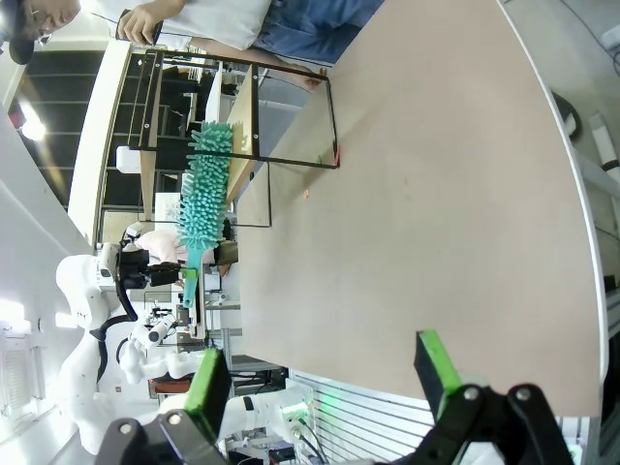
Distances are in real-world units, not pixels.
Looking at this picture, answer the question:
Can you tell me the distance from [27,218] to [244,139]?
11.129ft

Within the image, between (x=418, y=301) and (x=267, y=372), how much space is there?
242.1 cm

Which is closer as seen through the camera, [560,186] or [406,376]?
[560,186]

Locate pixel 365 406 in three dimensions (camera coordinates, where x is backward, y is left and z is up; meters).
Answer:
(-0.759, -0.130, -0.396)

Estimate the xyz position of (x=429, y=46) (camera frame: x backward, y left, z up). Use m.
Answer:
(-0.390, -0.155, 0.251)

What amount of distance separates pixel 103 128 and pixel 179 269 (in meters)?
5.740

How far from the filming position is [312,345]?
2.303 feet

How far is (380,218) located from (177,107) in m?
6.357

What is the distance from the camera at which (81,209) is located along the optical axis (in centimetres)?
489.3

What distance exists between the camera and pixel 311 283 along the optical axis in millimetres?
714

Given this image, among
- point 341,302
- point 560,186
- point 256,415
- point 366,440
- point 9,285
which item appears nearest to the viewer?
point 560,186

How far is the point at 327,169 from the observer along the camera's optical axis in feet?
2.057

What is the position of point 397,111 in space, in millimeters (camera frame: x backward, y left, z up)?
(-459, -122, 180)

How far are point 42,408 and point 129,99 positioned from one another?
16.791ft

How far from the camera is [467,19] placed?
0.325 meters

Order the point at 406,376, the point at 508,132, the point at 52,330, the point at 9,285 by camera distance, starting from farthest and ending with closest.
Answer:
the point at 52,330
the point at 9,285
the point at 406,376
the point at 508,132

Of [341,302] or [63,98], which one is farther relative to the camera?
[63,98]

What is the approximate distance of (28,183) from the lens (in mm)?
2620

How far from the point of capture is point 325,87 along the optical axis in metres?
0.670

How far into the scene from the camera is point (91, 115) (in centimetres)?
489.9

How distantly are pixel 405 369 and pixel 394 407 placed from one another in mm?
292

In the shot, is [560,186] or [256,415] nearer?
[560,186]

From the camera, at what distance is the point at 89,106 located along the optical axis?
485.1 centimetres
